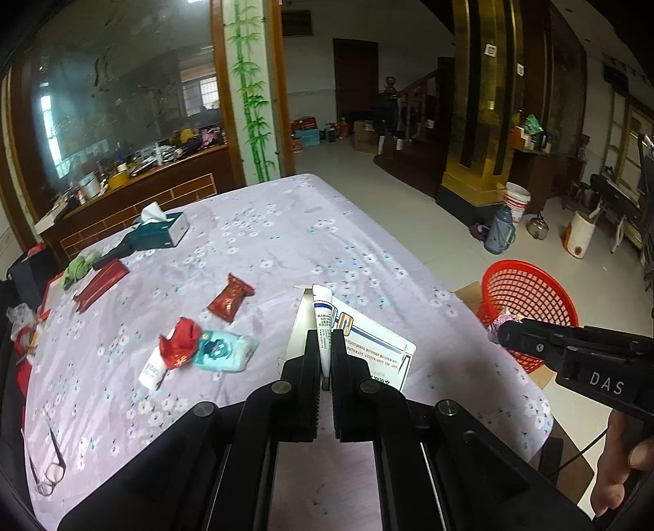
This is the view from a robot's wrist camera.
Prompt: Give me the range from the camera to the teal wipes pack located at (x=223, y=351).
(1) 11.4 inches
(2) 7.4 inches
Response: (1)

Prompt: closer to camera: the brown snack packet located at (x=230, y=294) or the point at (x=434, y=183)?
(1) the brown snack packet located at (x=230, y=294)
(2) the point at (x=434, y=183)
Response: (1)

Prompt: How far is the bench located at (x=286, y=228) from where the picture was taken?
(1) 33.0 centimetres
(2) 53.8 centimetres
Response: (2)

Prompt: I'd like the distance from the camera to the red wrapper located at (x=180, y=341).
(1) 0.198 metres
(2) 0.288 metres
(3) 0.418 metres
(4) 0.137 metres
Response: (2)

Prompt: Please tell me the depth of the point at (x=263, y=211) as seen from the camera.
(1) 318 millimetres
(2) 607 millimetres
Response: (2)

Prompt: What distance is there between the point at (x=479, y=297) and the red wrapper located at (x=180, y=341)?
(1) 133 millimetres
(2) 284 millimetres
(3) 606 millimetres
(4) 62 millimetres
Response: (3)

